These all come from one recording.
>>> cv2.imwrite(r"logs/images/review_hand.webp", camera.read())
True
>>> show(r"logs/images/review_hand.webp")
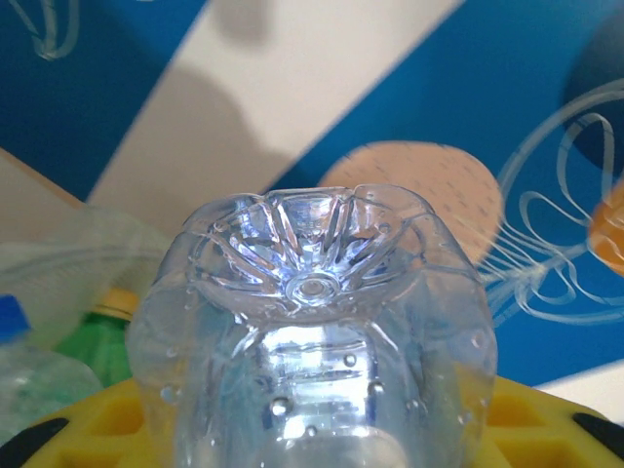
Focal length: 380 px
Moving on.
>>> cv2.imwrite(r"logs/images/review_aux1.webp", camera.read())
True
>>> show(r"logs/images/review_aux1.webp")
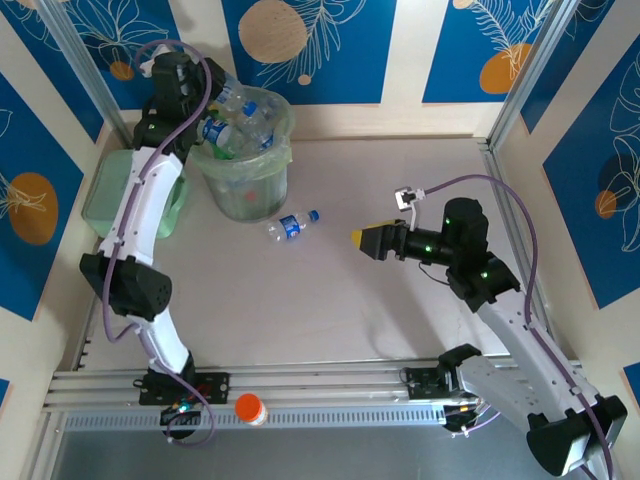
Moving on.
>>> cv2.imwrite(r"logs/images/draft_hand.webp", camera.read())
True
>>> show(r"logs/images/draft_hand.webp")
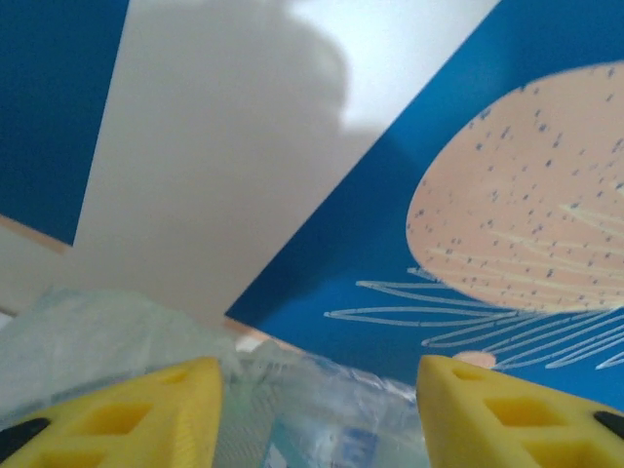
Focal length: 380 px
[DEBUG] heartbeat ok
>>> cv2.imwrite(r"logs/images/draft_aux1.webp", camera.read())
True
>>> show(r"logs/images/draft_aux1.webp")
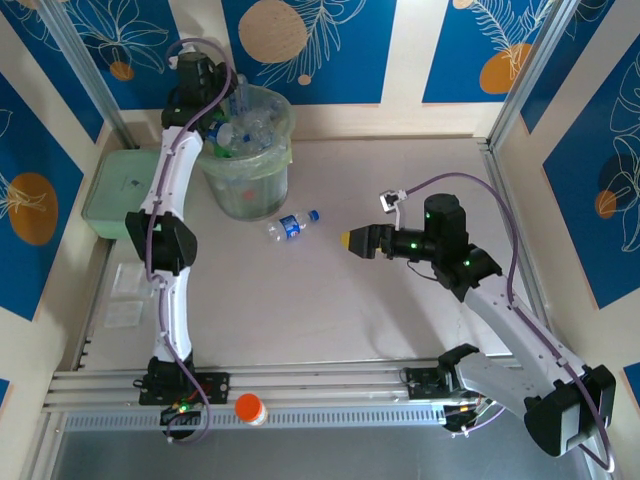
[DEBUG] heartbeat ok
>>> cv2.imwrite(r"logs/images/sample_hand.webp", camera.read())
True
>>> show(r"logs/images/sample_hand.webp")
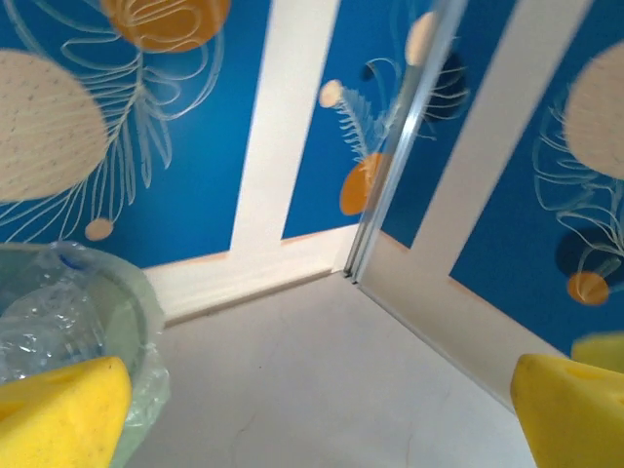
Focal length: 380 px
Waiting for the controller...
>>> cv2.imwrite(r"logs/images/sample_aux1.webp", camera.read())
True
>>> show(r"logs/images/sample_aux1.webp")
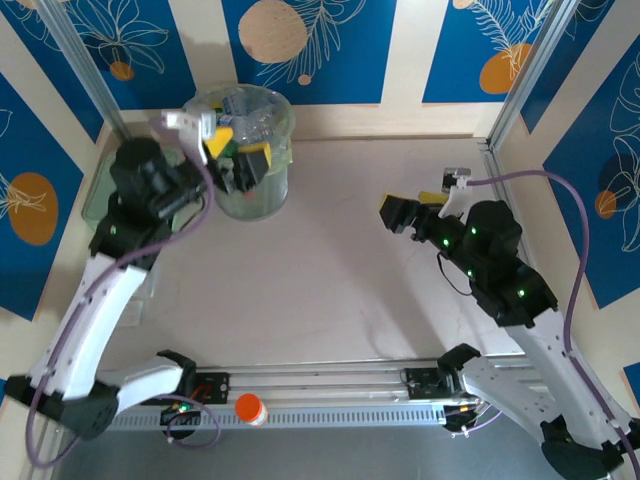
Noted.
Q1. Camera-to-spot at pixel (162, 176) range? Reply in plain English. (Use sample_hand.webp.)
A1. Close to 56.3 cm.

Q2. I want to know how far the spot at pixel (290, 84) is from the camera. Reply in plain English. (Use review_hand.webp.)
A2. Around 29.1 cm.

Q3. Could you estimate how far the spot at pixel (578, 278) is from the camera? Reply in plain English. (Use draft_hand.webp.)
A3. The spot at pixel (578, 278) sits about 22.9 cm away.

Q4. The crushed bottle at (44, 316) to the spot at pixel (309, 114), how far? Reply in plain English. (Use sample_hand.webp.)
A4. Estimated: 52.4 cm.

